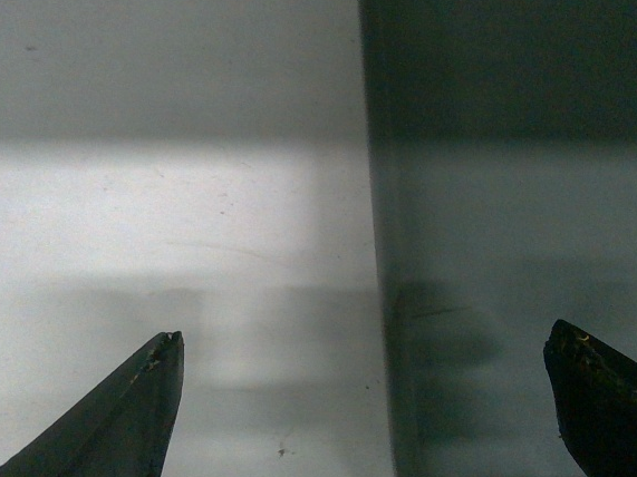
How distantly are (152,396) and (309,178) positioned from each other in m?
0.070

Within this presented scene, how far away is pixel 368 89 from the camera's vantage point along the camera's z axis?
134mm

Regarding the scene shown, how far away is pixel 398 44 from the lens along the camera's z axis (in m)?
0.137

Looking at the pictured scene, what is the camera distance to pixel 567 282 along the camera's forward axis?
11.8cm

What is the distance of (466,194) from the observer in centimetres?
12.5

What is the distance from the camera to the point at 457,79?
135 millimetres

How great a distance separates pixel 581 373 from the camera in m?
0.086

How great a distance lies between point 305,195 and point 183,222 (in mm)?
34

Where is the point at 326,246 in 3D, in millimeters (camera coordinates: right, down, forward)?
(2, 2, 123)

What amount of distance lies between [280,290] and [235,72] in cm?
6.6

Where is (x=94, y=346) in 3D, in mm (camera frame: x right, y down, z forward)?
(-57, 27, 115)

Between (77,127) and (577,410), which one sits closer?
(577,410)

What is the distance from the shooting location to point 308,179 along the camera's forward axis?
128 mm

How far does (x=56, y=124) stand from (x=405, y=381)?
0.120 meters

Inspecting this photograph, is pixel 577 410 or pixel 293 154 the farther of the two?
pixel 293 154

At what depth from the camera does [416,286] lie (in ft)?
0.382

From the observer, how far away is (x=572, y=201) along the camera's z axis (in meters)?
0.125

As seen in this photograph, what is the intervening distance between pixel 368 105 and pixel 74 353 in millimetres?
104

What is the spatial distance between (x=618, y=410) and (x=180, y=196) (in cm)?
11.0

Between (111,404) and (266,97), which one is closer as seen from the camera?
(111,404)

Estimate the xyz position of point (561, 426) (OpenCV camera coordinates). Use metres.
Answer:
(0.050, 0.039, 0.092)
